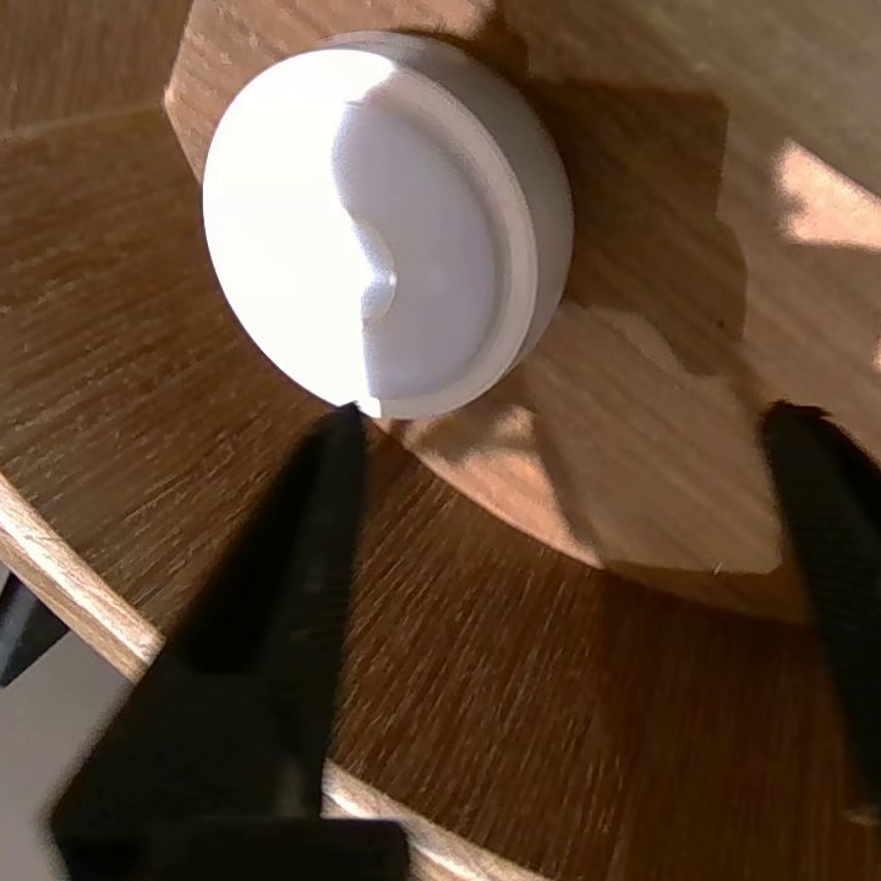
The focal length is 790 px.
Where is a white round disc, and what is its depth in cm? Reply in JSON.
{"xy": [387, 220], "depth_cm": 15.2}
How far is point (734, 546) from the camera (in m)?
0.225
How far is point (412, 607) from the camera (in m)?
0.215
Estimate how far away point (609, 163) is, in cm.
18.4
